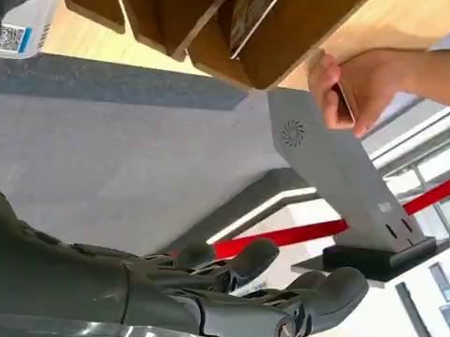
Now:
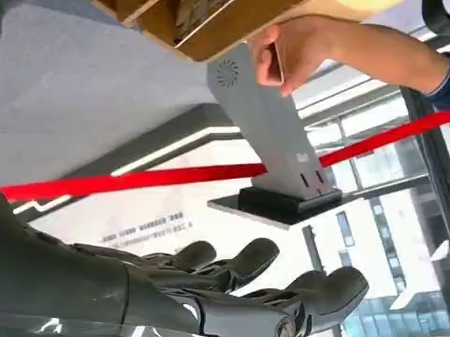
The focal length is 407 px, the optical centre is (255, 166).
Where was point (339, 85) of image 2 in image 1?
[410, 129]
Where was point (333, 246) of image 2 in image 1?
[433, 304]
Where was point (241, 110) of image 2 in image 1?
[312, 166]
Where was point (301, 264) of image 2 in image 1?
[400, 326]
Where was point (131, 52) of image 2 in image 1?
[199, 130]
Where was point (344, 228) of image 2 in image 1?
[441, 281]
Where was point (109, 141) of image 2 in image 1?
[188, 218]
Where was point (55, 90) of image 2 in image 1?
[134, 175]
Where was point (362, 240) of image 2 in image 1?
out of view
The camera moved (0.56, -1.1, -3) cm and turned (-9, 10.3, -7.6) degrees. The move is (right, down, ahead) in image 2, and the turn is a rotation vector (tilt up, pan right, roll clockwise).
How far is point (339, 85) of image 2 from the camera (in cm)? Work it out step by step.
Same point in image 1: (410, 129)
Lens distortion: small
Without the rotation = (410, 129) rotated by (9, -10.3, 7.6) degrees = (341, 82)
Parallax in y = 82 - 85 = -3 px, too small to triangulate
Depth by eye ≈ 339.1 cm
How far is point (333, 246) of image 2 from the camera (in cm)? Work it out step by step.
Same point in image 1: (433, 304)
Lens distortion: small
Without the rotation = (433, 304) rotated by (9, -10.3, 7.6) degrees = (333, 246)
Parallax in x = 333 - 333 = 0 px, too small to triangulate
Depth by eye ≈ 393.8 cm
